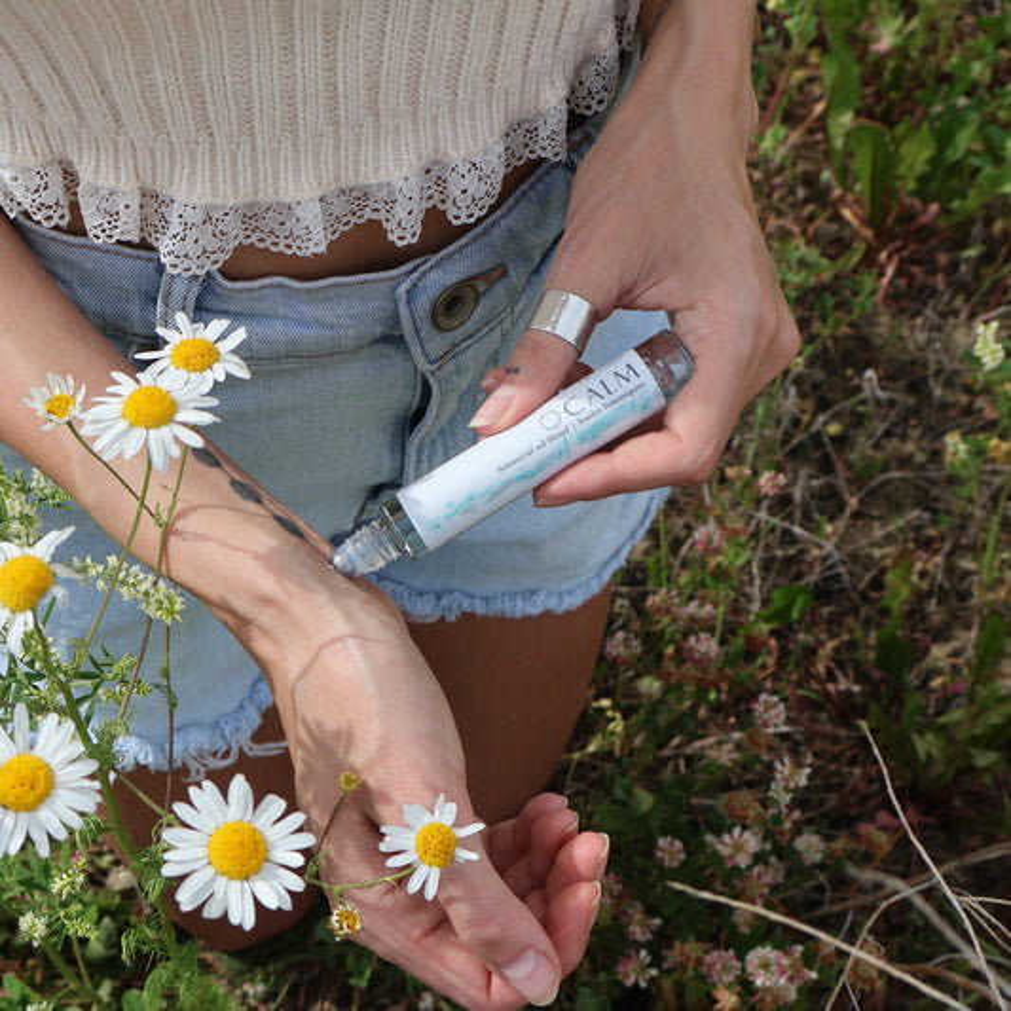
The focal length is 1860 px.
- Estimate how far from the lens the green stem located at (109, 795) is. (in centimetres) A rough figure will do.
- 65 centimetres
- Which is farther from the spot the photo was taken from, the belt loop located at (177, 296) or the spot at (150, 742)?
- the spot at (150, 742)
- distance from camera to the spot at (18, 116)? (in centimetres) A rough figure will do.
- 70 centimetres
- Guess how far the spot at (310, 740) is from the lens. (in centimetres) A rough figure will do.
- 72 centimetres
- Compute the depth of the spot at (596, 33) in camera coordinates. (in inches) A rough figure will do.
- 31 inches
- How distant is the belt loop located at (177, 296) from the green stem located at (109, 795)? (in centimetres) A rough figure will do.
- 21 centimetres
